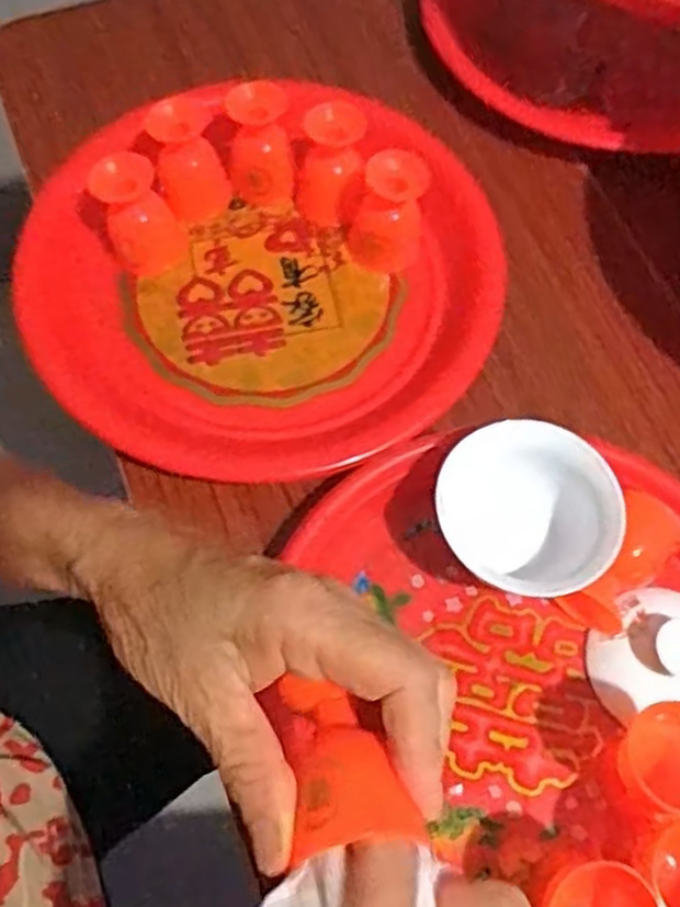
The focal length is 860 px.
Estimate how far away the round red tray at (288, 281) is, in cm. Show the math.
Edge pixels: (11, 281), (507, 281)
Actual size ~ 27.6 cm
Size in the image = 507 - 11 = 496 px
Distance = focal length * actual size / size in the image = 860 * 27.6 / 496 = 47.9 cm
